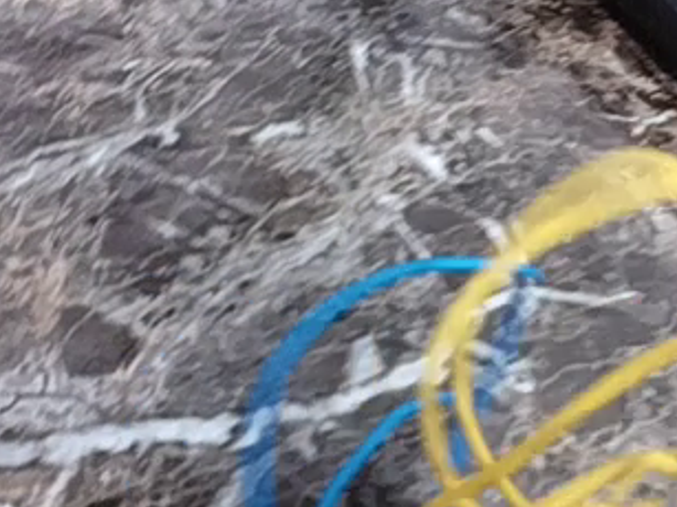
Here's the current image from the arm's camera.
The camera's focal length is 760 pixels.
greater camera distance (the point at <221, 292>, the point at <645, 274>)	the point at <645, 274>
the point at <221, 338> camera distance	15.7 cm
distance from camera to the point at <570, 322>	20.2 cm
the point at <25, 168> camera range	16.1 cm
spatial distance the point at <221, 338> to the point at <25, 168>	5.9 cm
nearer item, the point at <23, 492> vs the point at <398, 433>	the point at <23, 492>
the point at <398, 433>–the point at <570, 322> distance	6.9 cm
